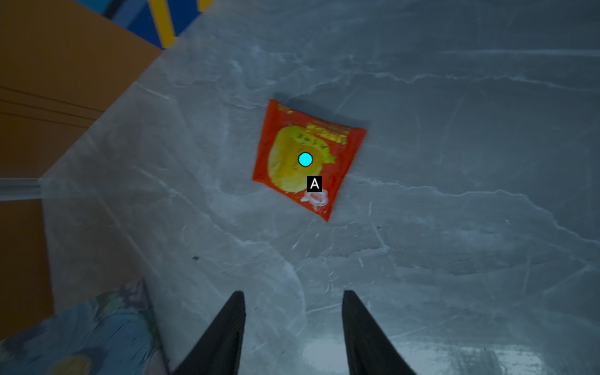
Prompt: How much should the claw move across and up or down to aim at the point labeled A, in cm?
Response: Right: 1.0 centimeters, then up: 1.7 centimeters

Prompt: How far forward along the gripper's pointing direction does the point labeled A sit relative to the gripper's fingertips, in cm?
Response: 12.9 centimeters

